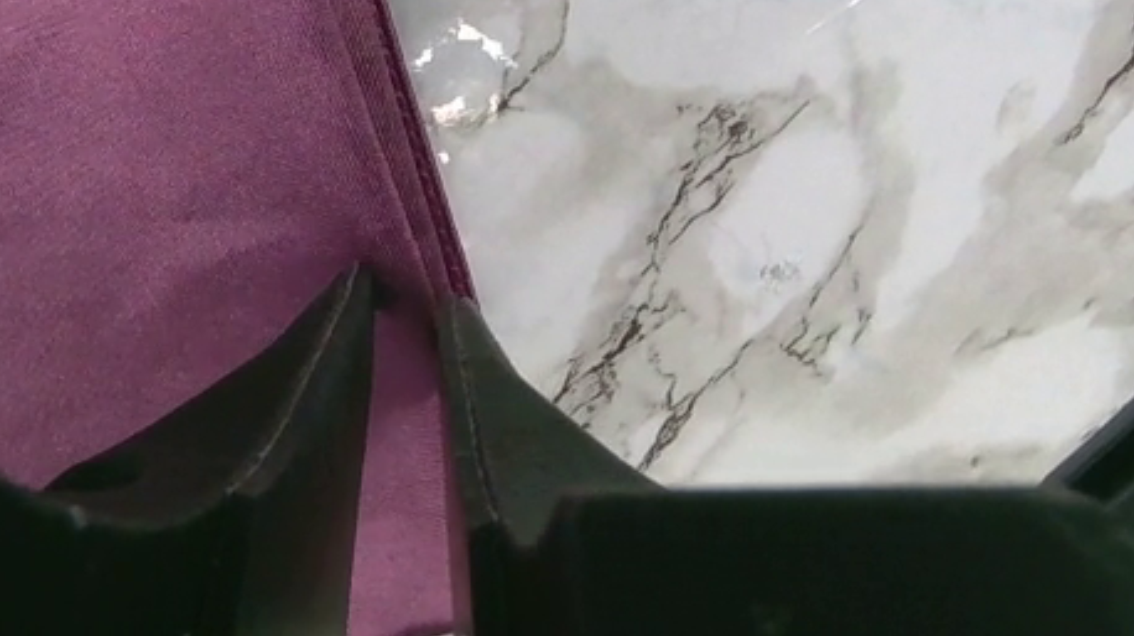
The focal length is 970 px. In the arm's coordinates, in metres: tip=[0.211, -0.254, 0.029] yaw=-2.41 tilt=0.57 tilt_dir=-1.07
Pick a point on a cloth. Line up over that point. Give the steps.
Cloth: at (25, 105)
Going straight down, the gripper lands at: (389, 290)
Offset right in the image ≈ -0.052 m
Offset up in the image ≈ 0.033 m
Image right, in the arm's axes = (cos(yaw), sin(yaw)) = (cos(-2.41), sin(-2.41)) = (-0.744, -0.668)
Image up, in the arm's axes = (-sin(yaw), cos(yaw)) = (0.668, -0.744)
Move = offset right × image right + offset up × image up = -0.052 × (-0.744, -0.668) + 0.033 × (0.668, -0.744) = (0.061, 0.010) m
Target = tip + move = (0.211, -0.254) + (0.061, 0.010) = (0.272, -0.244) m
Distance to move = √(0.061² + 0.010²) = 0.062 m
Lined up already (within 0.02 m)? 0.062 ≥ 0.02, so no
